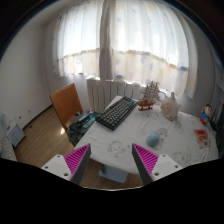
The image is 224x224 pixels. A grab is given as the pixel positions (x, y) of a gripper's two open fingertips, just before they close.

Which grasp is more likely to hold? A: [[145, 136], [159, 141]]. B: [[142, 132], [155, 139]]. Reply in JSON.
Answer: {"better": "A", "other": "finger_hits_object"}

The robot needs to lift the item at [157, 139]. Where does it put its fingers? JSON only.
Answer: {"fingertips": [[146, 135], [159, 143]]}

